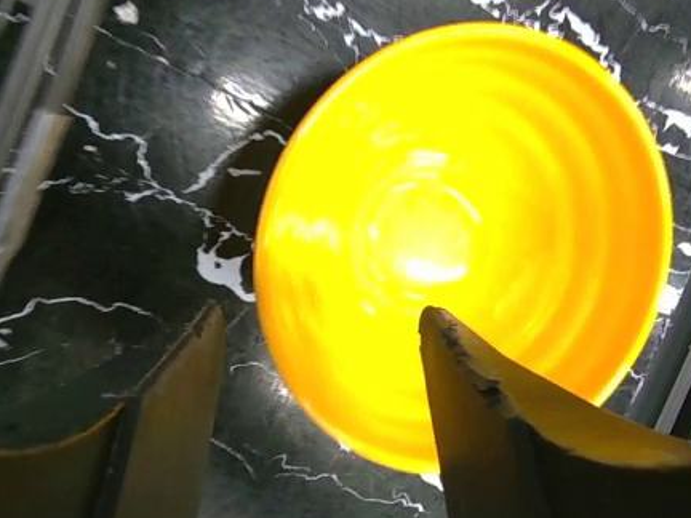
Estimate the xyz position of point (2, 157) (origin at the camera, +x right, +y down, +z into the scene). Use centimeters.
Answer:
(-11.2, -3.3, 19.8)

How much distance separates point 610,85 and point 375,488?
0.574ft

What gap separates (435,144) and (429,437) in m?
0.089

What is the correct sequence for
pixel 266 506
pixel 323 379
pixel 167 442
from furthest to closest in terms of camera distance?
pixel 266 506
pixel 323 379
pixel 167 442

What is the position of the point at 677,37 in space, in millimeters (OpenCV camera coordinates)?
(140, -93, 260)

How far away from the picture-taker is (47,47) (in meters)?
0.196

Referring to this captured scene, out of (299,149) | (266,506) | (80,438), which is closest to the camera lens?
(80,438)

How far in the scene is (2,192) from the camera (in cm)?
20.0

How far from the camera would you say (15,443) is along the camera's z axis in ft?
0.206

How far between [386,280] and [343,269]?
1.7cm

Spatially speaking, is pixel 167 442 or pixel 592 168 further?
pixel 592 168

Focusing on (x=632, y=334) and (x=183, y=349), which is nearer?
(x=183, y=349)

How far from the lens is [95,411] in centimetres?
7.9

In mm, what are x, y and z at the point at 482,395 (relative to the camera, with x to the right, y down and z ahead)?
(20, 20, 92)

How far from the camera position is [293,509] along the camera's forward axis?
0.811 ft

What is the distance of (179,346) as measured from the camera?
108 millimetres

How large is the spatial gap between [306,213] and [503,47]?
7.0 centimetres

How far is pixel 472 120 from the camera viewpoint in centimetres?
19.2

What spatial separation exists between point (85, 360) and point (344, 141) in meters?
0.121

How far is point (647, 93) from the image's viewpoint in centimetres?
26.0

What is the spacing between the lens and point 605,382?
0.635 ft

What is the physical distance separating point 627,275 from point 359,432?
97 millimetres

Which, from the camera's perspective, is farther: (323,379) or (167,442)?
(323,379)
